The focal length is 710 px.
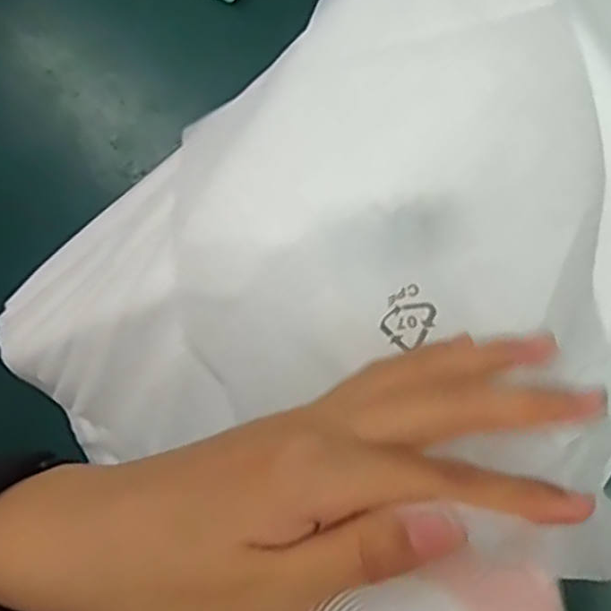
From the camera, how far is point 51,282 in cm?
38.2

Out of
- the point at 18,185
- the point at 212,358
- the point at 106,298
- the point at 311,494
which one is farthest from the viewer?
the point at 18,185

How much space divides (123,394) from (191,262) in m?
0.07

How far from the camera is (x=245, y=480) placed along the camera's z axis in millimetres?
201

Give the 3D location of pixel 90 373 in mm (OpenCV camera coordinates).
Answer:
(-100, 32, 360)

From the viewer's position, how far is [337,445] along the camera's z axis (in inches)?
7.97

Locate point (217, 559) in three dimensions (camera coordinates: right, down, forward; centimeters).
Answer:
(-2.2, 6.8, 19.6)

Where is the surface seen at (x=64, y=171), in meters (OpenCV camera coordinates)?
(-0.129, -0.074, 0.412)

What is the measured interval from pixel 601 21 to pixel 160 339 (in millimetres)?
252

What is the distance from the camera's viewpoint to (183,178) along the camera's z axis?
1.177 ft

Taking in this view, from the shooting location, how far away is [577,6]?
1.021 ft

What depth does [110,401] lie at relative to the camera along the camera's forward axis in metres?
0.36

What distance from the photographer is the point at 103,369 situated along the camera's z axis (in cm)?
35.7

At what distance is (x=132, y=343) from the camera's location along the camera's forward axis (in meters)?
0.34

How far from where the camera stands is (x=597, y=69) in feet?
0.99

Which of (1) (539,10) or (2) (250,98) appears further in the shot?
(2) (250,98)

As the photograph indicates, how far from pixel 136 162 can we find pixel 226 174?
0.08 metres

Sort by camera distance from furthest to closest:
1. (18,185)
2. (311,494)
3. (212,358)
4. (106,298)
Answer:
1. (18,185)
2. (106,298)
3. (212,358)
4. (311,494)

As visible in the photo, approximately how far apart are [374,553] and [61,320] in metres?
0.23

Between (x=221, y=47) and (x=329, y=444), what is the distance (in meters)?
0.29

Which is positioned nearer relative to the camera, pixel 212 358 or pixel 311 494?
pixel 311 494
